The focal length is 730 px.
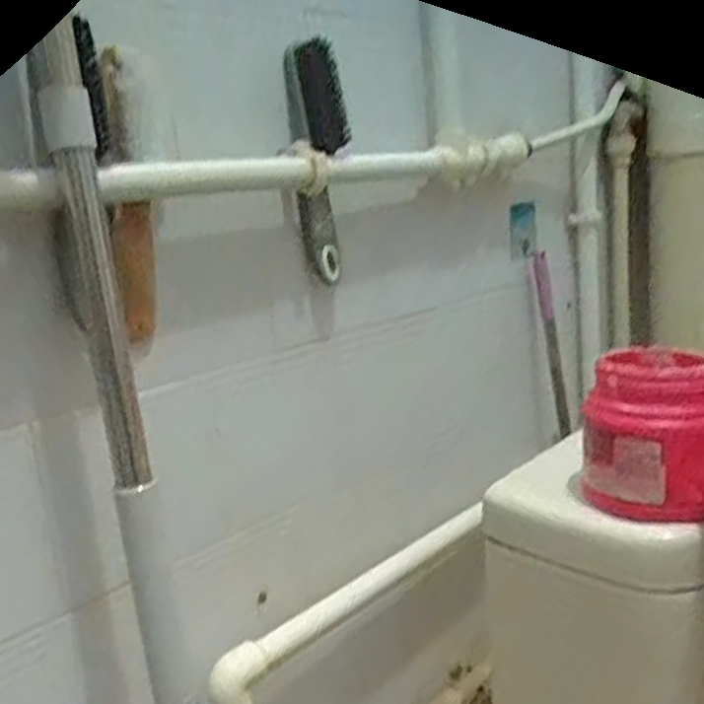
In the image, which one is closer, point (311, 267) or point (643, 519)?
point (643, 519)

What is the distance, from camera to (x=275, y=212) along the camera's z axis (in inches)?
26.09

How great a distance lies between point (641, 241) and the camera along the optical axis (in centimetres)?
103.1

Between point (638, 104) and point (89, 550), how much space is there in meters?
0.916

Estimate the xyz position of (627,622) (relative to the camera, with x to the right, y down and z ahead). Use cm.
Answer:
(20.2, 19.9, 53.6)

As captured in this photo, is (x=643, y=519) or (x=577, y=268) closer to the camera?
(x=643, y=519)

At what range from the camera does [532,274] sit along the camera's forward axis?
97.4 cm

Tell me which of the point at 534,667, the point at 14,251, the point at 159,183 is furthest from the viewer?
the point at 534,667

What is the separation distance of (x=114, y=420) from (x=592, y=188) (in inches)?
30.69

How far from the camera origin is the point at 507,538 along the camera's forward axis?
1.918 ft

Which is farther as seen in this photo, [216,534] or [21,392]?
[216,534]

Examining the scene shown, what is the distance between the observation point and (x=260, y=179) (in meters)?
0.599

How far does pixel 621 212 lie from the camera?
110.7 centimetres

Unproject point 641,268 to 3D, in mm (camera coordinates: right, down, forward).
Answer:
(435, -125, 1097)

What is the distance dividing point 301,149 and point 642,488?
0.389 meters

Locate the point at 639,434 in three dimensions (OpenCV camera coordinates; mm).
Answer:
(199, 57, 505)

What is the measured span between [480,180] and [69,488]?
0.571 m

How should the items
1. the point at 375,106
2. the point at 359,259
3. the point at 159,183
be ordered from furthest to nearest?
the point at 359,259, the point at 375,106, the point at 159,183

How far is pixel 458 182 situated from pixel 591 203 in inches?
10.88

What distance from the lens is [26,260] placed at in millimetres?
478

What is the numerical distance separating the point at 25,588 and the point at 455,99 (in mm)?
608

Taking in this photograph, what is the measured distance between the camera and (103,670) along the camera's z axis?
0.580m

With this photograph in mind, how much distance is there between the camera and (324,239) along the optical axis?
0.679 metres
